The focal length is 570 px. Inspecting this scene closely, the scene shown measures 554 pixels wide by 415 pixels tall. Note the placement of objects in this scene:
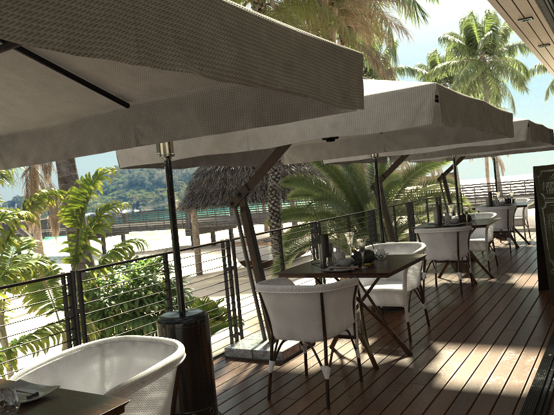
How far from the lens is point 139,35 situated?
1.11m

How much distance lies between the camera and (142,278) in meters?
10.6

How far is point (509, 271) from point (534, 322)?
2790mm

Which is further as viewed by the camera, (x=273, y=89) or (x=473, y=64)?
(x=473, y=64)

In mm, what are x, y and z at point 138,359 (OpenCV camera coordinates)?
(-626, 692, 2595)

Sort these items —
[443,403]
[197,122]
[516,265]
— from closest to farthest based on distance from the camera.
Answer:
1. [197,122]
2. [443,403]
3. [516,265]

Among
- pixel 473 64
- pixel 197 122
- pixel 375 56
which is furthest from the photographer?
pixel 473 64

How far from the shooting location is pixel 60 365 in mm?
2497

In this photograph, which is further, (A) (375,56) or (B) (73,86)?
(A) (375,56)

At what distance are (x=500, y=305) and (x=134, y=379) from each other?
15.7 ft

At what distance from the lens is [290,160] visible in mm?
6173

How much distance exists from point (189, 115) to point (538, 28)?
18.2 feet

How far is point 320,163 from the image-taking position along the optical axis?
49.0 ft

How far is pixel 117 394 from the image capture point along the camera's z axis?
6.63 feet

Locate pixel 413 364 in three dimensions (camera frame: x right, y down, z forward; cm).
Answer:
(102, 117, 432)

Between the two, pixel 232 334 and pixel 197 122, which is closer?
pixel 197 122

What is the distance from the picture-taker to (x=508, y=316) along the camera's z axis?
5.48m

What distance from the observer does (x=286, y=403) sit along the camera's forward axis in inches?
148

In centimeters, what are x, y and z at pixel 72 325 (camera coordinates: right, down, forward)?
(-133, 76, 370)

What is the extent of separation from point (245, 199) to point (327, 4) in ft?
47.3

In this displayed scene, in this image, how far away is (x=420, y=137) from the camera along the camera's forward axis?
543 centimetres

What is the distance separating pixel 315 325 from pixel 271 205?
1076 cm

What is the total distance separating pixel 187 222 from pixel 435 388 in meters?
35.8
